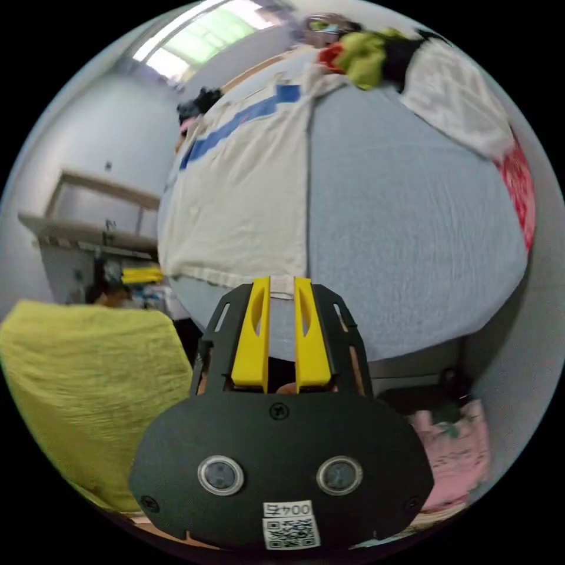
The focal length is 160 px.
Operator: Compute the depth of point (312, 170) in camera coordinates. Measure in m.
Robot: 0.358 metres
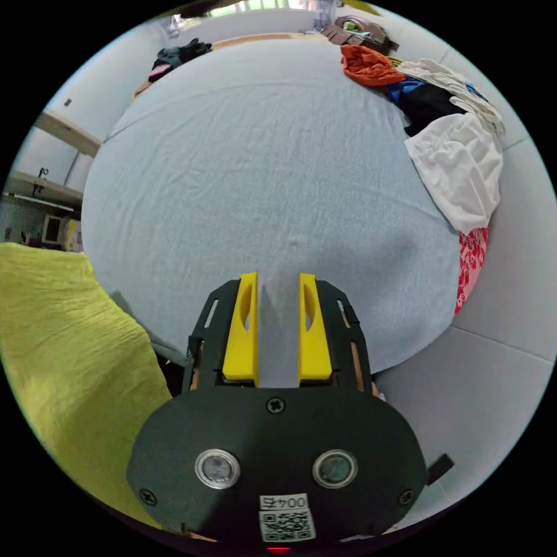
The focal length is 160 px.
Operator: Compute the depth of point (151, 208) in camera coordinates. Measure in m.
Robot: 0.323 metres
